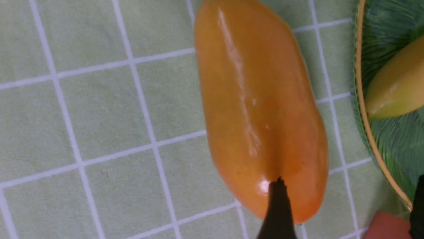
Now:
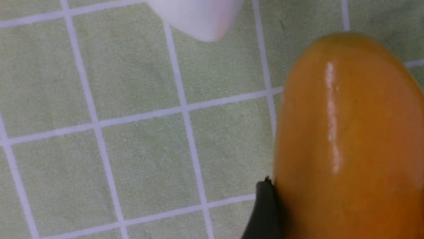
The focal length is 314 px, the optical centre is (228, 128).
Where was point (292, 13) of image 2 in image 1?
out of view
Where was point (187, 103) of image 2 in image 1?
[134, 57]
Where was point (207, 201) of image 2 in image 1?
[156, 140]
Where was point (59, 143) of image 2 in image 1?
[20, 93]
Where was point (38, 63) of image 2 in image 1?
[2, 24]
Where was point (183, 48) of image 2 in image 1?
[128, 13]
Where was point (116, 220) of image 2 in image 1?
[74, 161]
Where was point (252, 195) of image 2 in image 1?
[194, 133]
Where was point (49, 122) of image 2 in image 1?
[11, 75]
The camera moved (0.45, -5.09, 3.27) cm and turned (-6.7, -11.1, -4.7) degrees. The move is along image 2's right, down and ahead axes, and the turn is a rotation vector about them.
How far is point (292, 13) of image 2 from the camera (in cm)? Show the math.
Same point in image 1: out of view, so can't triangulate
Depth by eye ~ 13.9 cm
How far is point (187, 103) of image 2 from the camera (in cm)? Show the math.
Same point in image 1: (134, 57)
Lens distortion: small
Without the rotation = (134, 57) rotated by (6.7, 11.1, 4.7) degrees = (203, 15)
Parallax in y = 15 - 103 = -88 px
Pixels from centre = 15 - 128 = -113 px
Depth = (focal length * move down - pixels from centre * move ahead) / parallax = (314 * (-5.09) - (-113) * 3.27) / (-88) = (-1598.26 - (-369.51)) / (-88) = -1228.75 / (-88) = 14.0 cm
